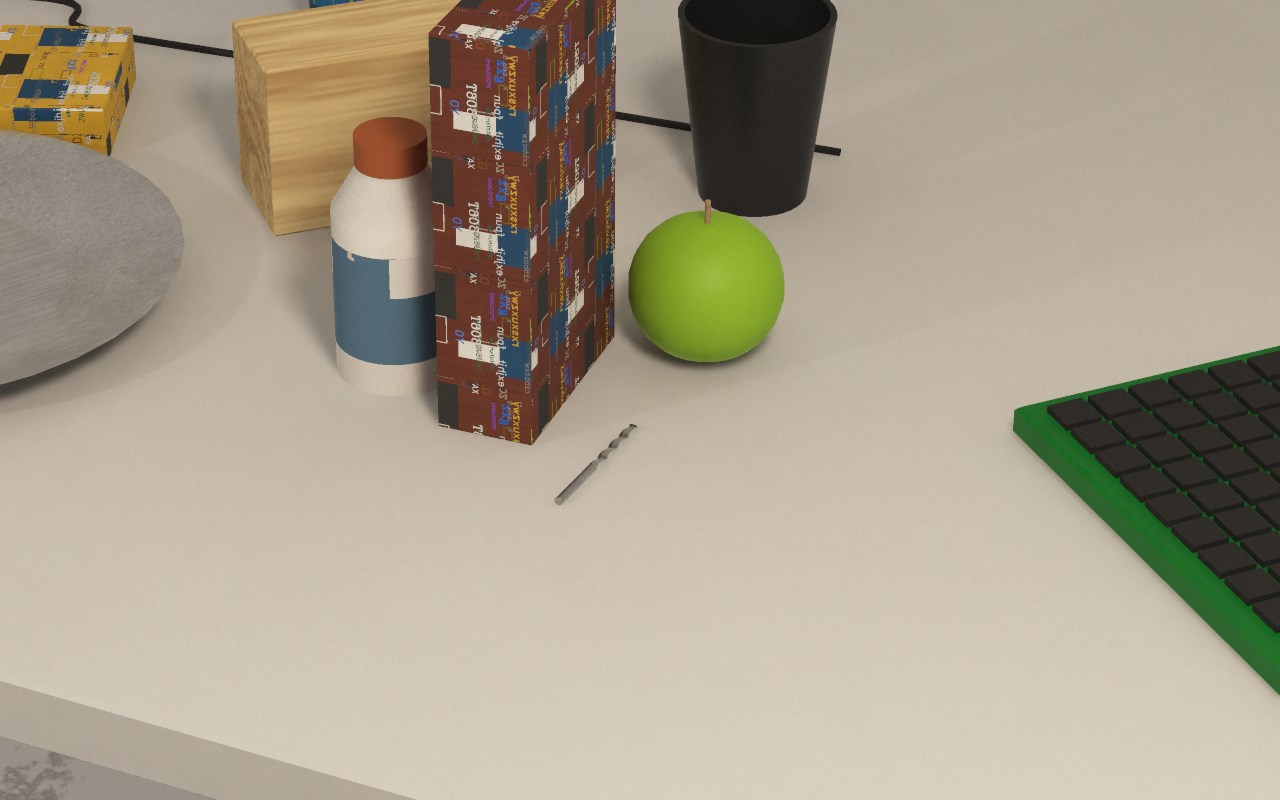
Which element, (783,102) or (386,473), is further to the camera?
(783,102)

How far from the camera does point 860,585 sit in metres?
1.31

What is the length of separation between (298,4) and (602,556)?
0.52 meters

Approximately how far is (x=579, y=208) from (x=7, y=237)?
292 millimetres

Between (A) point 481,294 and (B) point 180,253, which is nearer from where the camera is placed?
(A) point 481,294

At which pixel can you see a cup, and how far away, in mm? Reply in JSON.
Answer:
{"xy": [755, 98], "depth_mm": 1520}

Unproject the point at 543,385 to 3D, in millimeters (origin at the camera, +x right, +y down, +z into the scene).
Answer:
(-39, -6, 1390)

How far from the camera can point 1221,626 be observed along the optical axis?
4.192 ft

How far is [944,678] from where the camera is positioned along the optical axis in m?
1.26

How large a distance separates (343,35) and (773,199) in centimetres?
20.7

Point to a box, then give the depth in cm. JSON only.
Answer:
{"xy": [521, 207], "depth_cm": 133.6}

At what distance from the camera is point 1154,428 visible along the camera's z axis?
137.6 cm

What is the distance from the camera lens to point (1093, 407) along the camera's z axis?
4.575ft

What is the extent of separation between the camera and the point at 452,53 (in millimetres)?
1312

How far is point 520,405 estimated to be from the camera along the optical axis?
1.38 metres

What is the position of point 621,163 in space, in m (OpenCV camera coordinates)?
(-0.009, -0.110, 1.603)

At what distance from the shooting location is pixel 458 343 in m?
1.38

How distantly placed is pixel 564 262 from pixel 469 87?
0.10 meters

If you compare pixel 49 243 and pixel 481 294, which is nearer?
pixel 481 294
